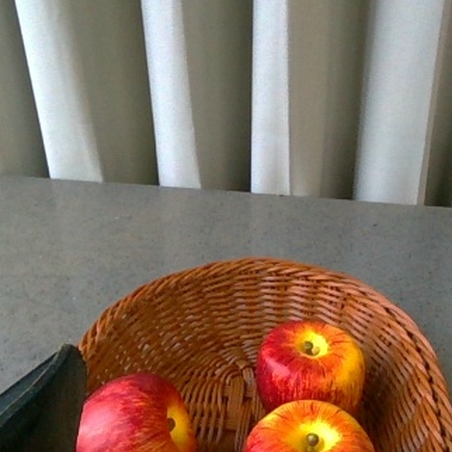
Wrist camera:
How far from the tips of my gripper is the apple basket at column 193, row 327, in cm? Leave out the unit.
34.1
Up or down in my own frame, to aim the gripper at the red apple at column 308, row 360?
down
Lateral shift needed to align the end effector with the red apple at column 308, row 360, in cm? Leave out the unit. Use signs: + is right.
2.3
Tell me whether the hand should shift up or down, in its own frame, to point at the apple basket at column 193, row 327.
down
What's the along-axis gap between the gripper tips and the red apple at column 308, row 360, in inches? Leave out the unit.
7.0
